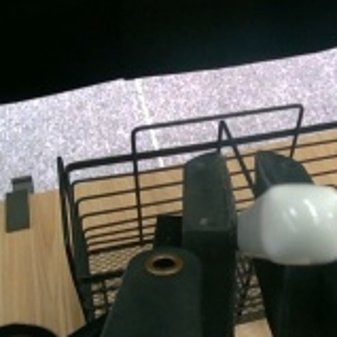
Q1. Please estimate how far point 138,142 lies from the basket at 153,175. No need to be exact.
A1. about 0.9 m

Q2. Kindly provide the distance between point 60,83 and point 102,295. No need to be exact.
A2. about 1.0 m

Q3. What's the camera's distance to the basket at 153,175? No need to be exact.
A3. about 0.5 m

